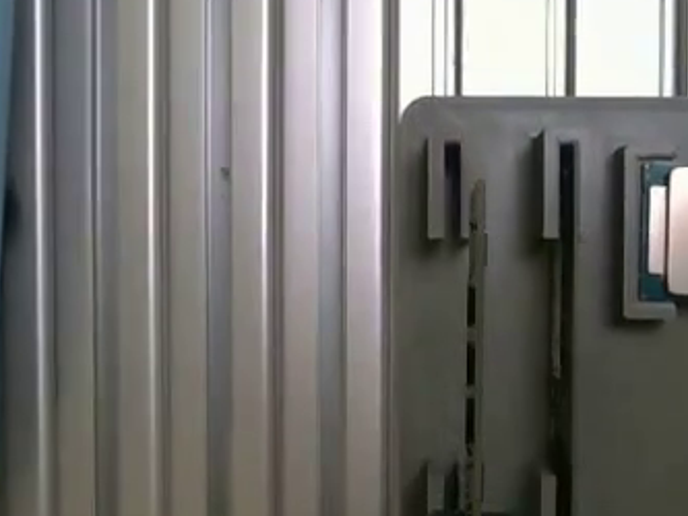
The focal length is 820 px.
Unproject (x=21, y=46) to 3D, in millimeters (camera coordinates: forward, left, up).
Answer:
(298, 113, 74)

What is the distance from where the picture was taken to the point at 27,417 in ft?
0.96

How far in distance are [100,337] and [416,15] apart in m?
0.16

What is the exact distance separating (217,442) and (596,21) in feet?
0.65

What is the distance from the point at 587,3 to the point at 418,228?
9.9cm

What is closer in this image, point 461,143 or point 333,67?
point 461,143

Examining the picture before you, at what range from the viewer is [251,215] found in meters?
0.29

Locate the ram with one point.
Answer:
[472, 345]

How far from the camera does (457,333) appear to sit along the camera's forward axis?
27.6 cm

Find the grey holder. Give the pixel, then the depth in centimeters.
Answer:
(672, 467), 26.6 centimeters

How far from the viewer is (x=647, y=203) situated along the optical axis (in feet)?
0.85

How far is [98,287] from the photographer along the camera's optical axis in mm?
295

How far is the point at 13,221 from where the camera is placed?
11.62 inches

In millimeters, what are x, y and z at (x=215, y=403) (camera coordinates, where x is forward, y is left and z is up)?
(289, 45, -52)

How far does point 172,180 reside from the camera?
0.960 ft

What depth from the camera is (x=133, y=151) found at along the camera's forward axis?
29.4cm

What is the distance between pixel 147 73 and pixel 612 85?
0.16 meters

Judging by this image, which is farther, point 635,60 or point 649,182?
point 635,60
